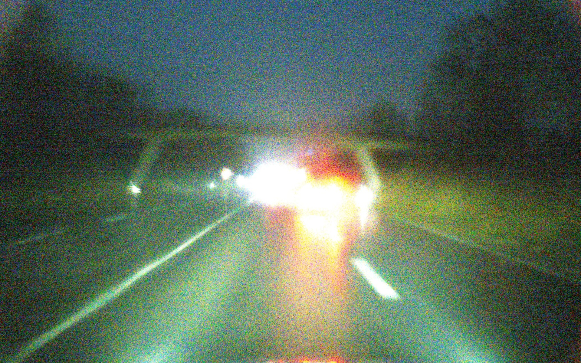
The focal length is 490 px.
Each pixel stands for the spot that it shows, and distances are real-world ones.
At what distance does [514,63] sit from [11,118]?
26511 mm

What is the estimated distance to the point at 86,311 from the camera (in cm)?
571

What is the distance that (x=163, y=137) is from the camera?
152 ft

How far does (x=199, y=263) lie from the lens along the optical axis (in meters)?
8.71

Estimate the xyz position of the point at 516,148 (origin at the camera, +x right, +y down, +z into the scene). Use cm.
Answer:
(1172, -150, 2592)

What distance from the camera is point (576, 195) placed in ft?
57.8

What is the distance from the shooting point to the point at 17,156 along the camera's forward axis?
25717 millimetres

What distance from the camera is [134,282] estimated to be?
729cm

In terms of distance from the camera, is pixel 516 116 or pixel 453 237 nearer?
pixel 453 237

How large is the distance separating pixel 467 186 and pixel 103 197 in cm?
2349

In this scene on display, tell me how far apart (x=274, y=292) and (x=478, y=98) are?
24.2 m

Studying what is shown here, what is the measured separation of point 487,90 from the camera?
26342 millimetres

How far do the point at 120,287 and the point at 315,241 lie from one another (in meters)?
15.1

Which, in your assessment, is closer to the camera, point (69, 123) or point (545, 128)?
point (545, 128)

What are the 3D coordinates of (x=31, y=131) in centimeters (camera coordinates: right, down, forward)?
(-1498, -257, 2774)

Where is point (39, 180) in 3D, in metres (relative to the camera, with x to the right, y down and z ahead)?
(-15.04, 0.09, 28.78)

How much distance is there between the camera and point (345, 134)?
44.9 meters

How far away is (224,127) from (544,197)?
3034 cm

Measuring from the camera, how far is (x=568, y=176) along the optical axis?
1926cm

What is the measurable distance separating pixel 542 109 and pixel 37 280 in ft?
65.8

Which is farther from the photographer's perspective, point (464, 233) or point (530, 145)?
point (530, 145)

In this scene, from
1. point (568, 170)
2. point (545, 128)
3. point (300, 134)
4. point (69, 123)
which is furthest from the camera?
point (300, 134)

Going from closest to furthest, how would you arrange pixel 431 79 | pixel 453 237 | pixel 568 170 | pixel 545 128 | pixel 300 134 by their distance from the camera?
pixel 453 237 → pixel 568 170 → pixel 545 128 → pixel 431 79 → pixel 300 134
